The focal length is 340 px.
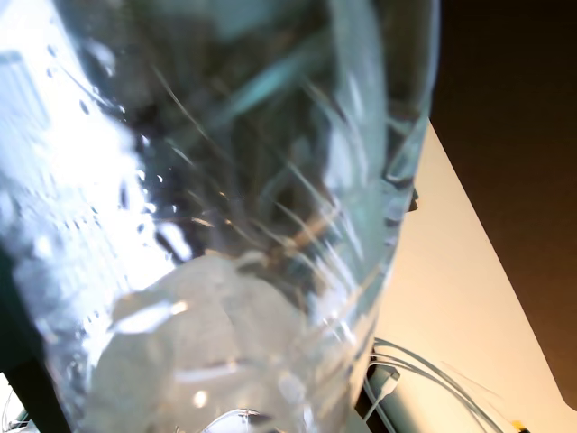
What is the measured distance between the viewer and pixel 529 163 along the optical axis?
132 mm

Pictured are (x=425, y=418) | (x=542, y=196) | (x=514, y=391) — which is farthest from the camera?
(x=425, y=418)

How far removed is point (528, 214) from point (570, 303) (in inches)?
1.65

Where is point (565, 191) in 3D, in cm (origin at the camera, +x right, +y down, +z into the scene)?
(10.6, -1.7, 12.6)

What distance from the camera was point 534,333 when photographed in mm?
163

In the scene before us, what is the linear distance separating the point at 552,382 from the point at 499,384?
0.032 meters

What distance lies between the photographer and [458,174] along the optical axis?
15.7 cm

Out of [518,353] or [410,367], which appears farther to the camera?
[410,367]

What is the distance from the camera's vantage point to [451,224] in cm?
17.1

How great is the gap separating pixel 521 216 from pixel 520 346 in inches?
2.83

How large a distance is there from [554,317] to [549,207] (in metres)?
0.053

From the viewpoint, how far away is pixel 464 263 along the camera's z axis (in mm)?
175

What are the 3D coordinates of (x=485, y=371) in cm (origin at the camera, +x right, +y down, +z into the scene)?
(11.9, 7.7, 19.6)

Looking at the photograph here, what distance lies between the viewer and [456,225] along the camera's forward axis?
16.8 centimetres

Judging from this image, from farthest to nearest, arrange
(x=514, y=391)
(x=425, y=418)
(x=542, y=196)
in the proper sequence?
1. (x=425, y=418)
2. (x=514, y=391)
3. (x=542, y=196)

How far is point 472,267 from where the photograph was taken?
0.564ft

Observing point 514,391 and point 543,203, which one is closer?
point 543,203

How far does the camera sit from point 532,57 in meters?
0.115

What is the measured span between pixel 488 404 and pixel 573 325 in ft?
0.286

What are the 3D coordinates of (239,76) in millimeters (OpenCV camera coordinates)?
(-11, -45, 96)

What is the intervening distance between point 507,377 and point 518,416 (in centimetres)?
2.7

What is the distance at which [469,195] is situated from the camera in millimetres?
157
